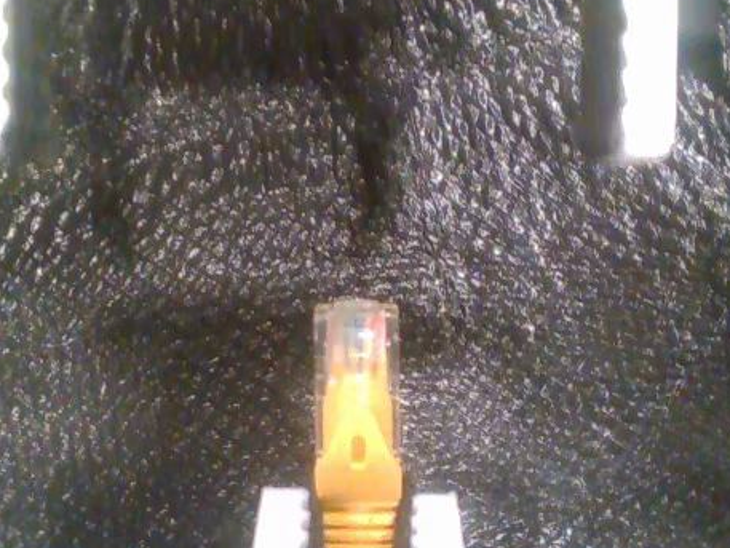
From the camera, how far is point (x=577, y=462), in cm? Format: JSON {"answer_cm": 42.6}
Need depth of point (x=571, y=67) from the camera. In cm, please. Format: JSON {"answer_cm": 46.1}
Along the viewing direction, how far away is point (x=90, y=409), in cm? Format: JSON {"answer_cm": 41.9}
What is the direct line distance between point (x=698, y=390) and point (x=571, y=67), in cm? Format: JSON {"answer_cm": 16.0}
